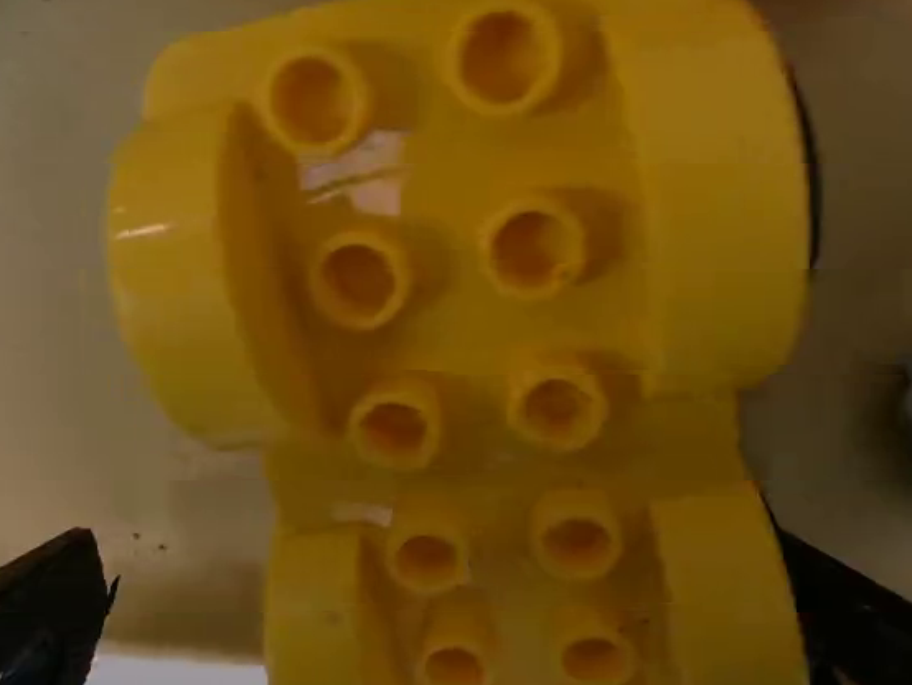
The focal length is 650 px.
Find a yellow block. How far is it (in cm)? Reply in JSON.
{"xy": [442, 340], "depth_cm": 6.1}
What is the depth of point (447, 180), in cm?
5.6
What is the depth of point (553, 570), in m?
0.065
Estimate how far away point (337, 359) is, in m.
0.062
